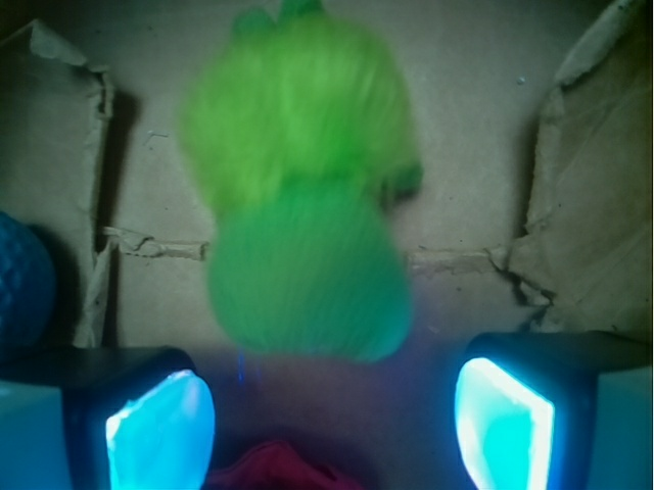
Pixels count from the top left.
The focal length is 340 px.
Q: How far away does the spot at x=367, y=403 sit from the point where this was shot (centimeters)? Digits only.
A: 8.2
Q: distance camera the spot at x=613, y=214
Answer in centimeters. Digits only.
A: 7.1
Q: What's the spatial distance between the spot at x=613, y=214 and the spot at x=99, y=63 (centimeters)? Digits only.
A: 13.3
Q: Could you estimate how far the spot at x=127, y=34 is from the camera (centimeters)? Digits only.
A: 8.3
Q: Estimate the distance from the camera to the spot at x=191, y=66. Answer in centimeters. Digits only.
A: 8.2
